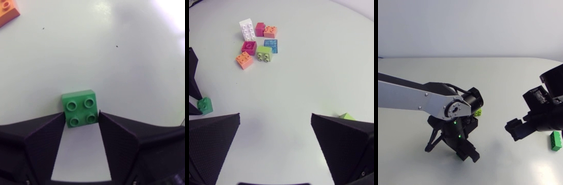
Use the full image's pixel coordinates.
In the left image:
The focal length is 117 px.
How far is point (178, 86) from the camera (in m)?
0.143
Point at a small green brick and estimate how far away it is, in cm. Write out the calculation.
Location: (81, 107)
Endpoints: (64, 111), (96, 105)
Span in the image = √((96 − 64)² + (111 − 105)²) = 33 px
Physical span ≈ 3.0 cm
Distance = focal length × physical span / span in the image = 117 × 3.0 / 33 = 10.6 cm
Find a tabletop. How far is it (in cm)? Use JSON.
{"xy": [137, 56], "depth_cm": 12.8}
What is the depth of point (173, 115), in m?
0.148
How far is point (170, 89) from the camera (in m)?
0.140
